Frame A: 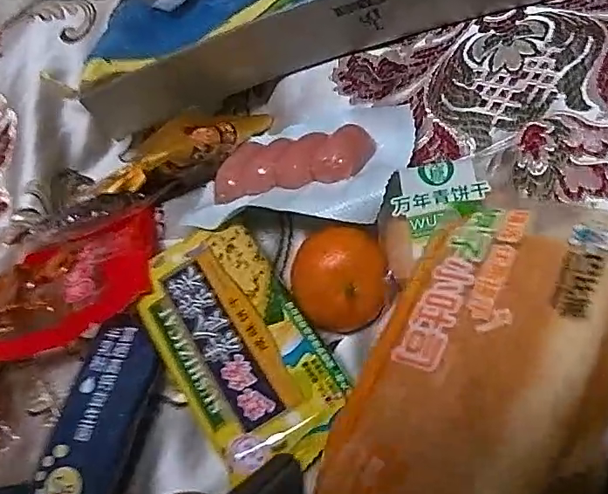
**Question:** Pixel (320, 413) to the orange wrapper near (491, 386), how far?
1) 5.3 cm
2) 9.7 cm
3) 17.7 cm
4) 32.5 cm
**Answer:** 2)

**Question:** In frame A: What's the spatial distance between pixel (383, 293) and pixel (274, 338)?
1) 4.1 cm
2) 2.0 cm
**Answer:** 1)

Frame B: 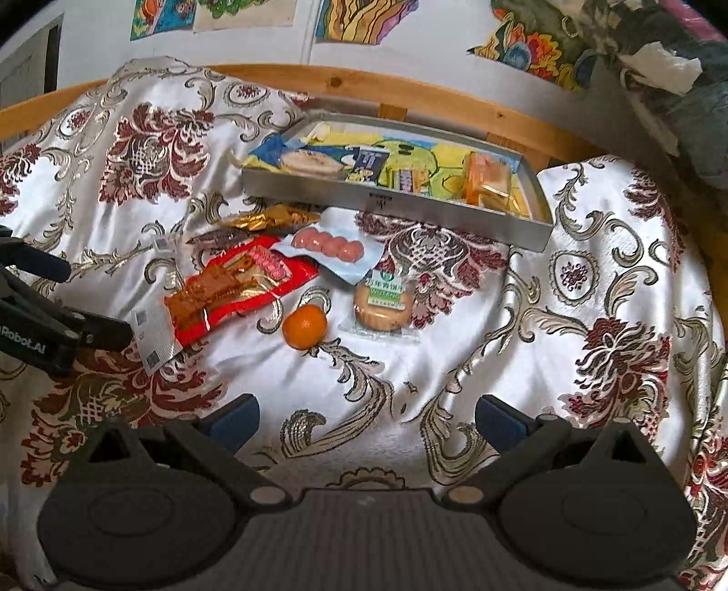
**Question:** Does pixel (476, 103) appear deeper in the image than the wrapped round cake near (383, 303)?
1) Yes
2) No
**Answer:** 1)

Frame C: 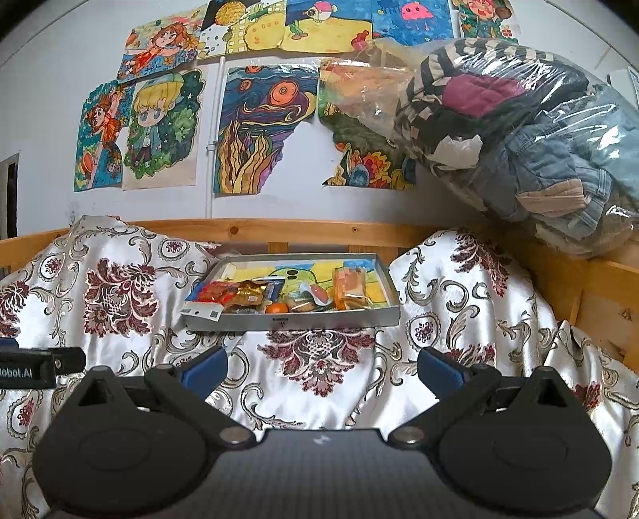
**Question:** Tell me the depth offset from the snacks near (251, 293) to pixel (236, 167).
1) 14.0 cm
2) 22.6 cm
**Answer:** 2)

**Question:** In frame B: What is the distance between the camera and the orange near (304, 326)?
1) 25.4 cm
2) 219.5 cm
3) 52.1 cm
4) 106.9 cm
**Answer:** 1)

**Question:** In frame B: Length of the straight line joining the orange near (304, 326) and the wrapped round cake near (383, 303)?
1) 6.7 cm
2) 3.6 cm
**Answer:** 1)

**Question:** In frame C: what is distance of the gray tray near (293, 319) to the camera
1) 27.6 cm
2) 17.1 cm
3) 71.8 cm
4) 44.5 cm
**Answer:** 4)

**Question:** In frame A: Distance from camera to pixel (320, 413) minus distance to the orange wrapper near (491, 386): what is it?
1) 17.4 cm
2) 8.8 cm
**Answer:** 2)

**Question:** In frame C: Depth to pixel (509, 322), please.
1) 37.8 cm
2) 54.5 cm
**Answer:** 1)

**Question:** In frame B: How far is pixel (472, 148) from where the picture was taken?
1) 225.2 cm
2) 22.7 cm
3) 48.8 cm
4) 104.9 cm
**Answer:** 3)

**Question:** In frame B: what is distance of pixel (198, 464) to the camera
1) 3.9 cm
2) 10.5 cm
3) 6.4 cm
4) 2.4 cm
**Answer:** 3)

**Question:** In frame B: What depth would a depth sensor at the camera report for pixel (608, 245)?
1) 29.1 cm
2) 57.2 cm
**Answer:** 1)

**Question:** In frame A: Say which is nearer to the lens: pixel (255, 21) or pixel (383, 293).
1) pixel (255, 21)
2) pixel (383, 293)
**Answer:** 2)

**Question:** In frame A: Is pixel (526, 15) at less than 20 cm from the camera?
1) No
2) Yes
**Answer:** 1)

